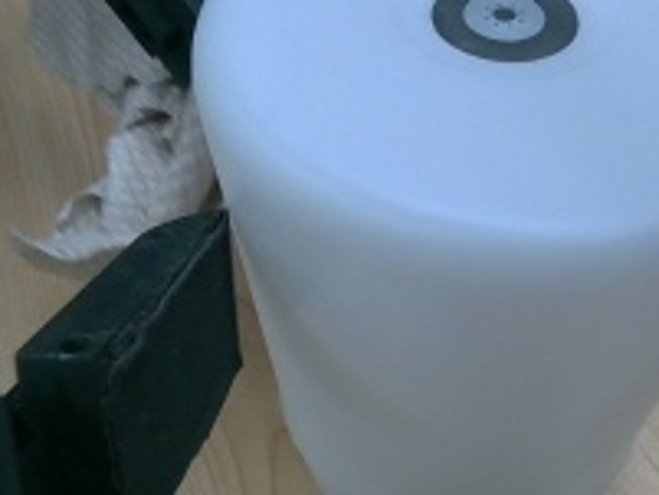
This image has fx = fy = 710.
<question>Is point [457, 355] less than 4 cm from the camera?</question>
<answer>no</answer>
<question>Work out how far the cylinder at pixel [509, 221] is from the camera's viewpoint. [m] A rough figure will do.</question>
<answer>0.07 m</answer>
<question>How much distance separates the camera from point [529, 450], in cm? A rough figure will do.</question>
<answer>11 cm</answer>
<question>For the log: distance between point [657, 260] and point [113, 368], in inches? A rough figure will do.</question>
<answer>2 in</answer>
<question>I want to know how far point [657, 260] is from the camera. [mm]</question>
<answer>75 mm</answer>
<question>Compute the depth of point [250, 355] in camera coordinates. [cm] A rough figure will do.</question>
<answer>20 cm</answer>
